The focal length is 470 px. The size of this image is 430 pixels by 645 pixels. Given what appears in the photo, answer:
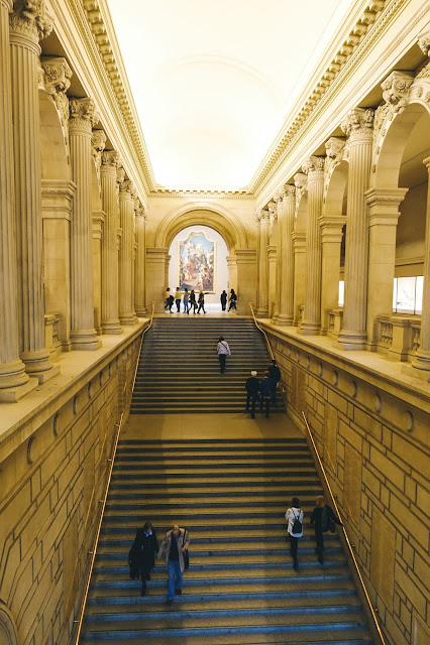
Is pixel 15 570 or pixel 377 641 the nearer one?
pixel 15 570

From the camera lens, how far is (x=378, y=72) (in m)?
8.29

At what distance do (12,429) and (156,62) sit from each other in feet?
44.4

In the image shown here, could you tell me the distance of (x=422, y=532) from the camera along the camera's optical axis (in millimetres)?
5883

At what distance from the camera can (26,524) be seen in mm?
4902

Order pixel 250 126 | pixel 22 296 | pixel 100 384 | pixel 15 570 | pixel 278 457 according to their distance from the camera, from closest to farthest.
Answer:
pixel 15 570 < pixel 22 296 < pixel 100 384 < pixel 278 457 < pixel 250 126

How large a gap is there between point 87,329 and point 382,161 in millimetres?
6610

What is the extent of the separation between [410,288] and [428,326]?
999cm

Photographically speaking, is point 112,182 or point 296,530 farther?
point 112,182

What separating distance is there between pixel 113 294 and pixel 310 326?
5436 millimetres

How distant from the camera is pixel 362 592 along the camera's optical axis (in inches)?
303

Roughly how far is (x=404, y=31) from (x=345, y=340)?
5343 mm

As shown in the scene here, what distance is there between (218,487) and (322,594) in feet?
10.00

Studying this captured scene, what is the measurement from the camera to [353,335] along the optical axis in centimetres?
944

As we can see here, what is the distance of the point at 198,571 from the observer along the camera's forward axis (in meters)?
8.27

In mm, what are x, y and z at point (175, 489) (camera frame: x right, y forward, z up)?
(-859, 10047, -3600)

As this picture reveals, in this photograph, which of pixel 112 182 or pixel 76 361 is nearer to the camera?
pixel 76 361

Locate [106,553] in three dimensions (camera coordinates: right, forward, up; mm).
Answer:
(-1971, 8469, -4207)

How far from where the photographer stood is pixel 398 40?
24.3 feet

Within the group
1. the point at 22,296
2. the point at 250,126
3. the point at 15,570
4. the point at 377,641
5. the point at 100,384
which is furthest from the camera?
the point at 250,126

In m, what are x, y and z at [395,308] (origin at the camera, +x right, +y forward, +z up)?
(6.58, 17.02, 0.50)

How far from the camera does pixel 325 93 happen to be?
11.1 metres

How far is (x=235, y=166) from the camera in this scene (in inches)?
924
